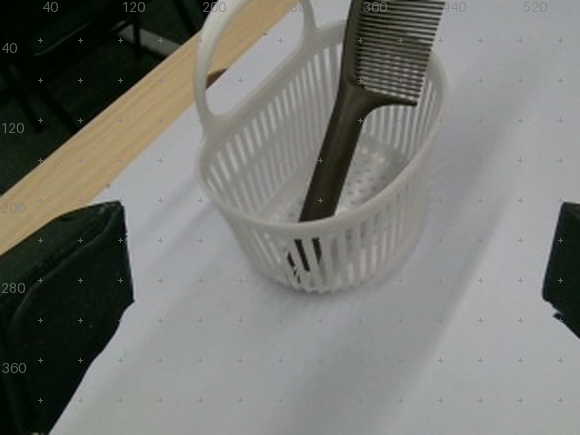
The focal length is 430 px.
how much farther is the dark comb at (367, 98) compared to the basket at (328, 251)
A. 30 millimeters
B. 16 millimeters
A.
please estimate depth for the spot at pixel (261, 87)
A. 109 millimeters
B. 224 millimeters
B.
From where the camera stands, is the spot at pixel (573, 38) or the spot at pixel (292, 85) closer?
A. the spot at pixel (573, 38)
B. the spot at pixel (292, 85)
B.
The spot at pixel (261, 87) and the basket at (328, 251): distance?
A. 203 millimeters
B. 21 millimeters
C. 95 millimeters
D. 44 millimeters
C.
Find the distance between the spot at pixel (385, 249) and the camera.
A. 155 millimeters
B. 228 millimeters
B.
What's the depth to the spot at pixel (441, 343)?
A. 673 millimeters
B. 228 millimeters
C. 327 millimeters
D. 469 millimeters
B.
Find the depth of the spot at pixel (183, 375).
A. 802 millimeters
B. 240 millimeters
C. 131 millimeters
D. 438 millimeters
B.
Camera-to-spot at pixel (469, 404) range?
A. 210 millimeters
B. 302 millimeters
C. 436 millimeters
A.
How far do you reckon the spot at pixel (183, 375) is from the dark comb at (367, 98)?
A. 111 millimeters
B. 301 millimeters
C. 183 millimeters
C.
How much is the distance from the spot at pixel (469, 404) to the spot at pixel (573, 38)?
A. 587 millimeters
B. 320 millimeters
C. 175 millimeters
B.
